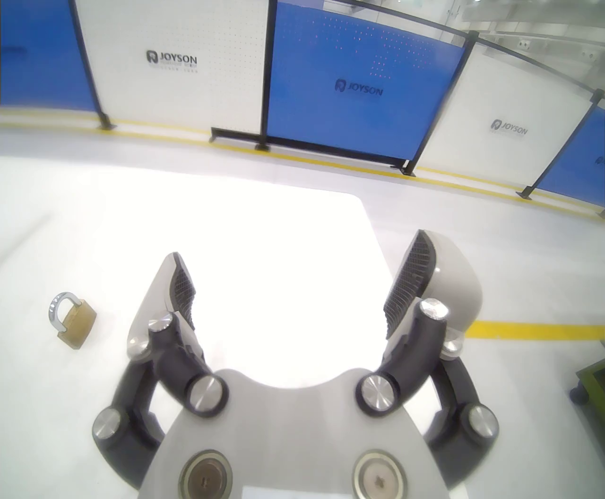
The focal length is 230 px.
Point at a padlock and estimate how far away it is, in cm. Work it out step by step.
Pixel: (71, 320)
Endpoints: (58, 337), (80, 299)
Size in pixels = sqrt((80 - 58)^2 + (337 - 299)^2) = 44 px
Actual size ≈ 4.2 cm
Depth = focal length * actual size / size in pixels = 230 * 4.2 / 44 = 22.0 cm
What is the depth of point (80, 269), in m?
0.305
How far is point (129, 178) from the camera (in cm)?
47.4
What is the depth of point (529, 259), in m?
1.623
